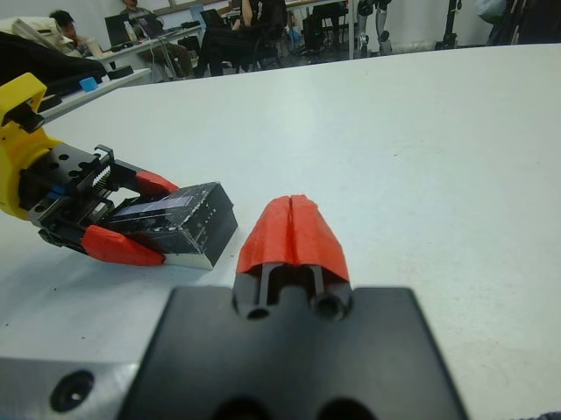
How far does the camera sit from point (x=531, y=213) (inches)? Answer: 6.9 inches
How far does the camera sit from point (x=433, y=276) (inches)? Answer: 6.0 inches
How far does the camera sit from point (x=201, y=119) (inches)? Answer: 18.1 inches
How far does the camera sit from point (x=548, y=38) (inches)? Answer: 65.9 inches
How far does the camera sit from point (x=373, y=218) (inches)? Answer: 7.8 inches
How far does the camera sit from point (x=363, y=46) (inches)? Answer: 108.1 inches
